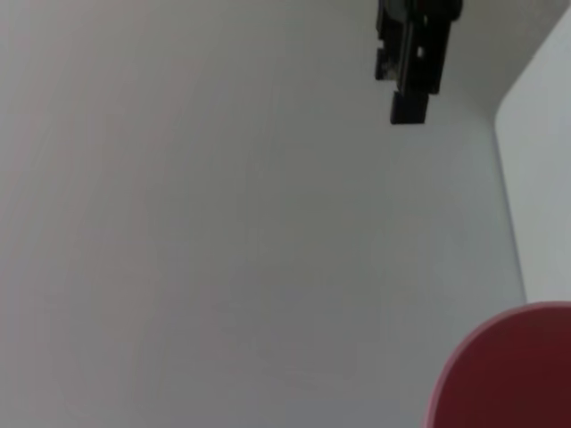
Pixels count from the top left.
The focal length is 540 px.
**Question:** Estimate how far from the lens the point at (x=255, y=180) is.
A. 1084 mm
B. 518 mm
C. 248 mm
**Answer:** B

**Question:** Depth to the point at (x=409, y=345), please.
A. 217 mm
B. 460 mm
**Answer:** B

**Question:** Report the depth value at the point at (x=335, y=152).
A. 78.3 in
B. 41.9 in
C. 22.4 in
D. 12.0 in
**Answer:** C

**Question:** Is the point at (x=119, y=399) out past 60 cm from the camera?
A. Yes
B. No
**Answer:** B

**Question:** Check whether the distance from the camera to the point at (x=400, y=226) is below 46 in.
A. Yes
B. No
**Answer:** A

